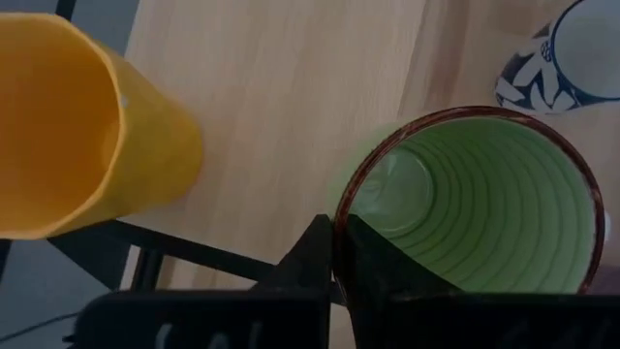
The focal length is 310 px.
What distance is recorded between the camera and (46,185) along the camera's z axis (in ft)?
0.508

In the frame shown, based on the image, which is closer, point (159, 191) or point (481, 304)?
point (481, 304)

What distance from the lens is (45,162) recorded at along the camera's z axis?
16.0cm

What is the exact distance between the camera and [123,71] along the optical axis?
11.6cm

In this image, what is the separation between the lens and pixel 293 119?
20.5 centimetres

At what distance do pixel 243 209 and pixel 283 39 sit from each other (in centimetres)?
11.5

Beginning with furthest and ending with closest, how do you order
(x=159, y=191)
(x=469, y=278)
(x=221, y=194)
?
1. (x=221, y=194)
2. (x=159, y=191)
3. (x=469, y=278)

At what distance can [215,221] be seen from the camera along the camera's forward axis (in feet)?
0.671

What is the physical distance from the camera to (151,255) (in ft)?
1.113

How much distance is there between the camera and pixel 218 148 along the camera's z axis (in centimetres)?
20.6

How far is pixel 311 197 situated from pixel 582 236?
5.29 inches

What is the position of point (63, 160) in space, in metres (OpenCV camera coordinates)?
(-0.138, -0.009, 0.172)

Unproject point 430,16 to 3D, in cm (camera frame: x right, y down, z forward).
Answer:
(13.3, -18.0, 34.9)

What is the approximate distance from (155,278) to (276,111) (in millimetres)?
257

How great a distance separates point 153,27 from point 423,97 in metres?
0.268

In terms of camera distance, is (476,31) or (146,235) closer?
(146,235)

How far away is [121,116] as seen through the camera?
0.108 metres
